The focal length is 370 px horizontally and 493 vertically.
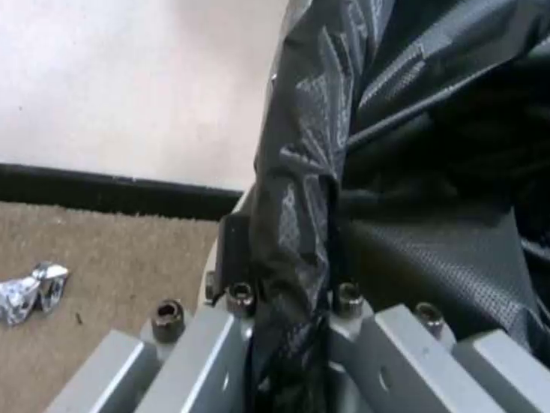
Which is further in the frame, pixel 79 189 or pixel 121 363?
pixel 79 189

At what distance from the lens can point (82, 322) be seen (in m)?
0.465

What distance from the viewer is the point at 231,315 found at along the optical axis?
91 mm

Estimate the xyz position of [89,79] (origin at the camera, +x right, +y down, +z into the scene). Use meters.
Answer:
(-0.232, -0.120, 0.439)

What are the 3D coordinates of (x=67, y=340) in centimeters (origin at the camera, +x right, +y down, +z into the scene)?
(-26.8, 13.0, 44.6)

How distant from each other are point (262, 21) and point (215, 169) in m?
0.196

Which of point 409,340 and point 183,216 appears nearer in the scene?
point 409,340

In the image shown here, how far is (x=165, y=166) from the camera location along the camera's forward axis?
54.7cm

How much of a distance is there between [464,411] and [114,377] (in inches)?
2.72

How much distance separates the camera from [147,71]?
1.472ft

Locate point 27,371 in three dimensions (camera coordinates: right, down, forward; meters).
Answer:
(-0.300, 0.150, 0.413)

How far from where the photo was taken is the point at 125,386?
78mm

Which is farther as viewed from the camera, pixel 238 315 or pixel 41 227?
pixel 41 227

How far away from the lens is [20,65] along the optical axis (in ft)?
1.350

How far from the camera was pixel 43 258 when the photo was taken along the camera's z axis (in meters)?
0.491

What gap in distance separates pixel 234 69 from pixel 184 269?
24.1 cm

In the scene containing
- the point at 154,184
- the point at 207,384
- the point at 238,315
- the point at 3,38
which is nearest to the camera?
the point at 207,384

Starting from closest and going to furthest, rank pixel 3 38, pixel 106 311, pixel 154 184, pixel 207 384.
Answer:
1. pixel 207 384
2. pixel 3 38
3. pixel 106 311
4. pixel 154 184

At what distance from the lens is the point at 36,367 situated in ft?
1.375

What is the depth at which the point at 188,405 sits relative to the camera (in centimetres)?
6.9

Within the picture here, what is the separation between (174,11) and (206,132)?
0.141 meters

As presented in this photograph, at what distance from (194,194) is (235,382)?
0.511 metres

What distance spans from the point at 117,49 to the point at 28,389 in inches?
12.70
